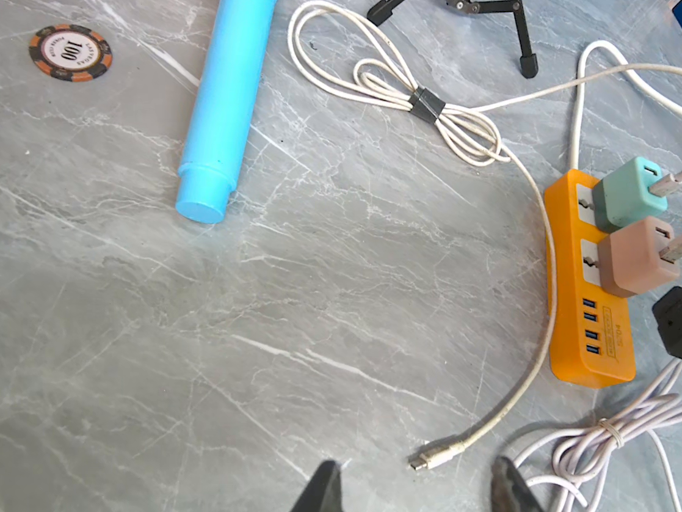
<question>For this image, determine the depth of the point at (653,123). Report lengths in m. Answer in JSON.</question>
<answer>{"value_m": 0.420}</answer>
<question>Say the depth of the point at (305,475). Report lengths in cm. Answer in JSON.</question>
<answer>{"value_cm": 22.4}</answer>
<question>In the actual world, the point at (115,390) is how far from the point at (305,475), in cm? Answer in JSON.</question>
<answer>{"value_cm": 10.0}</answer>
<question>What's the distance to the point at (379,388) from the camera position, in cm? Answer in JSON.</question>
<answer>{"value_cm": 24.7}</answer>
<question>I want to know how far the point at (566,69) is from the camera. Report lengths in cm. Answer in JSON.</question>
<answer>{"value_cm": 41.3}</answer>
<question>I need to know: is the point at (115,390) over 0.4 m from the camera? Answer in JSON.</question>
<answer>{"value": false}</answer>
